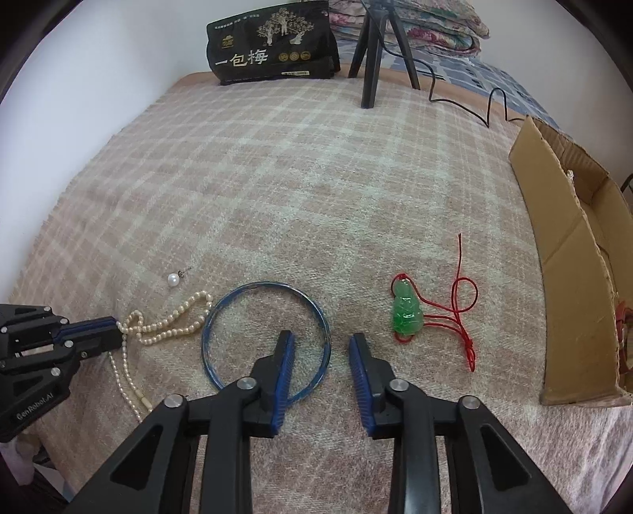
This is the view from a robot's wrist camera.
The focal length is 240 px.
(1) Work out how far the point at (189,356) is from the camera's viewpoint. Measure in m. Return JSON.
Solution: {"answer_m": 0.120}
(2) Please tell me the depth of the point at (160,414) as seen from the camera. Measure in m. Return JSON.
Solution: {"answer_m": 0.053}
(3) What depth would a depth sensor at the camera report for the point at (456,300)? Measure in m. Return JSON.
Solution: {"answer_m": 0.123}
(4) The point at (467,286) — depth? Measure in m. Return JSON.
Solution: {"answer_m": 0.127}
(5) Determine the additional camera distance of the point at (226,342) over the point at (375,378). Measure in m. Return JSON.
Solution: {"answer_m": 0.042}
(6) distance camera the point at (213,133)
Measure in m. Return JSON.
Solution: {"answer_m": 0.230}
